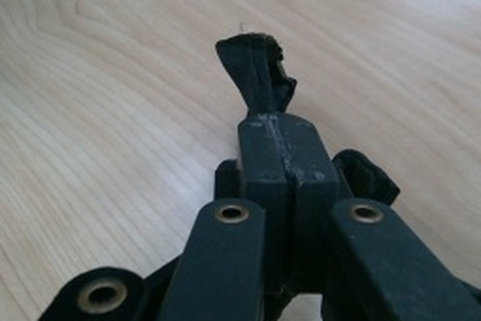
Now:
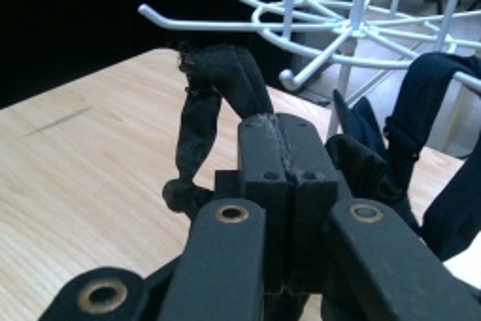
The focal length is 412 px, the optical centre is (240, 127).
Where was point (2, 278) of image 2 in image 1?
[141, 186]
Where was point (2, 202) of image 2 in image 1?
[128, 59]
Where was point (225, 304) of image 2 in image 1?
on the gripper
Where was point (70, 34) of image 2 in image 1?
out of view
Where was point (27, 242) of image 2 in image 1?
[173, 127]
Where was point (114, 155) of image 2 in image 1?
out of view
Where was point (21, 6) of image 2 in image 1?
out of view
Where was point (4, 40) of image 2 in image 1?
out of view
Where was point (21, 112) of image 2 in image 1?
out of view
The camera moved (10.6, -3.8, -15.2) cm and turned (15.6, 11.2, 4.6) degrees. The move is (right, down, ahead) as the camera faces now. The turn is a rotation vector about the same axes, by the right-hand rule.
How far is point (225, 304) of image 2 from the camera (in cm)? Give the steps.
Match in image 1: it moves with the camera, so can't triangulate
Estimated depth ≈ 5.2 cm
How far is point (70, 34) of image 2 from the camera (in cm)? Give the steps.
Match in image 1: out of view, so can't triangulate
Estimated depth ≈ 120.2 cm
